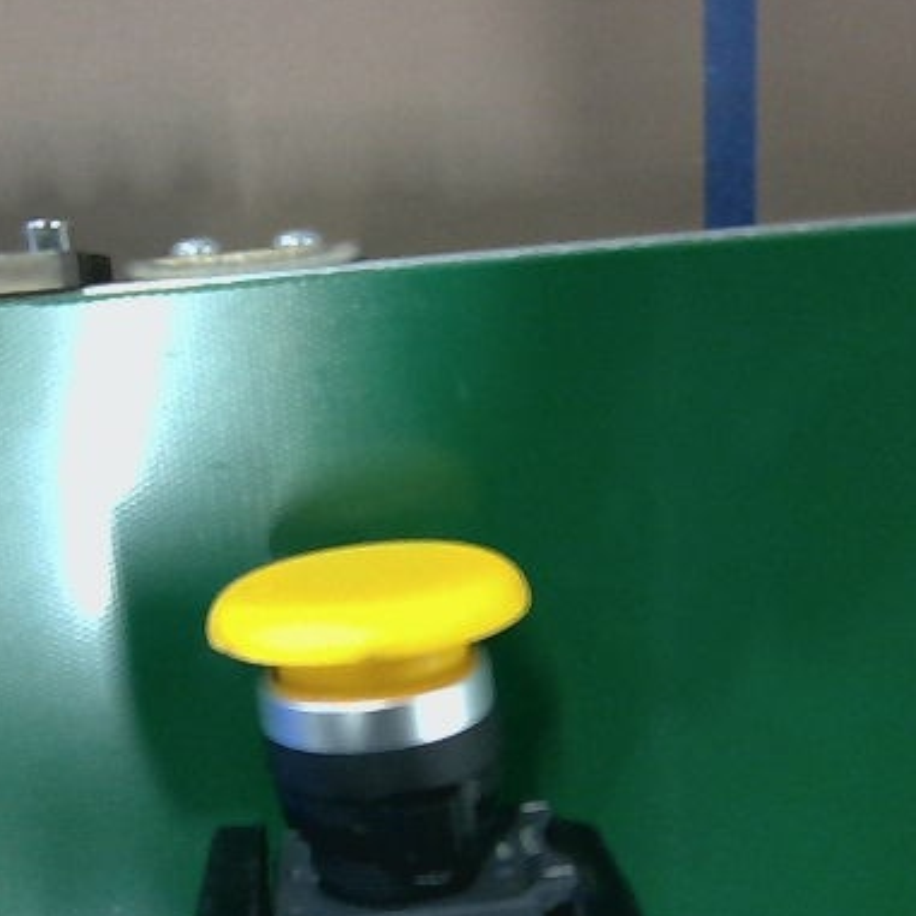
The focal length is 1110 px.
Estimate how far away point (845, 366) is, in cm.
15.8
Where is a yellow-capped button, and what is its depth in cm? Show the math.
Location: (373, 607)
Opposite edges: (207, 634), (531, 588)
Span in pixels = sqrt((531 - 207)^2 + (634 - 588)^2) = 327 px
True span ≈ 4.2 cm
Distance from the camera = focal length * true span / span in pixels = 1110 * 4.2 / 327 = 14.3 cm
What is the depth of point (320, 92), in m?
0.216
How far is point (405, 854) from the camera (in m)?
0.138
